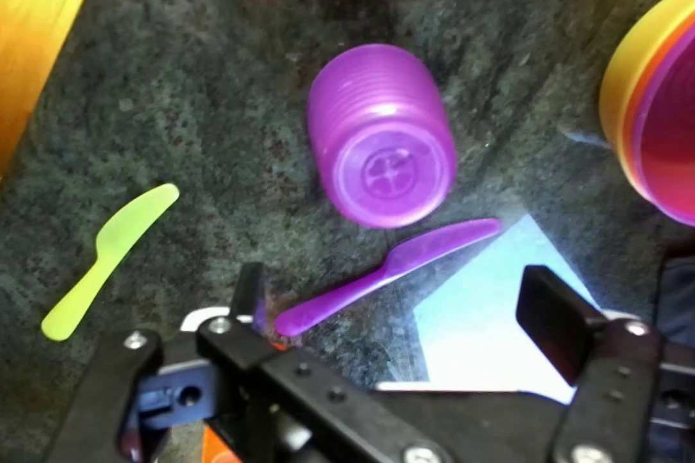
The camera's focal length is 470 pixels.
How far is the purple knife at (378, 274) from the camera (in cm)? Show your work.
Physical size: about 16.7 cm
Opposite edges: (275, 327), (489, 218)
Size in pixels = sqrt((489 - 275)^2 + (327 - 218)^2) = 240 px
Distance = focal length * physical size / size in pixels = 470 * 16.7 / 240 = 32.7 cm
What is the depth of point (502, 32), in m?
0.244
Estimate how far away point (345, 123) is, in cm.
19.4
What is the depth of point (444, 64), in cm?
25.4
